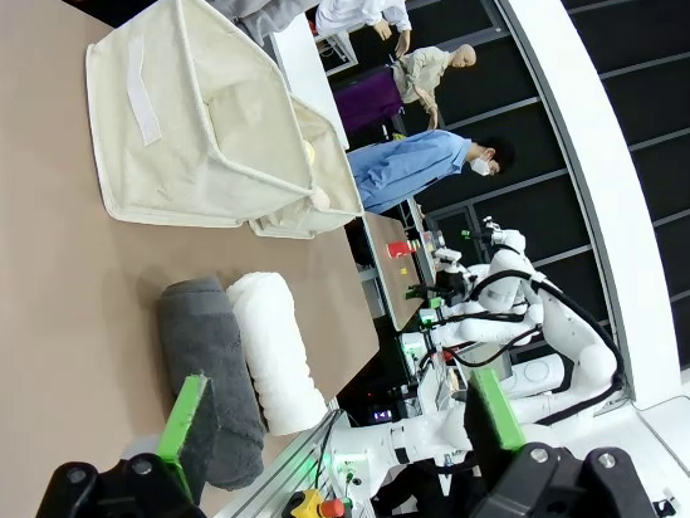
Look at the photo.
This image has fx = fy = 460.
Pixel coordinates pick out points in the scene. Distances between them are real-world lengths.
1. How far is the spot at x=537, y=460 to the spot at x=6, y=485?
316 mm
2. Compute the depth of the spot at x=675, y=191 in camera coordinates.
3650 mm
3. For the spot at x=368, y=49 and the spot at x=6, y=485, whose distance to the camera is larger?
the spot at x=368, y=49
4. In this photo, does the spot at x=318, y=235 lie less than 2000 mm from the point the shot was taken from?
yes
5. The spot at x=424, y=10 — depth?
4391 mm
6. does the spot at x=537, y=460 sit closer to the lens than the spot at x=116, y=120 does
yes
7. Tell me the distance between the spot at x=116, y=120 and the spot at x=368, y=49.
4577 mm
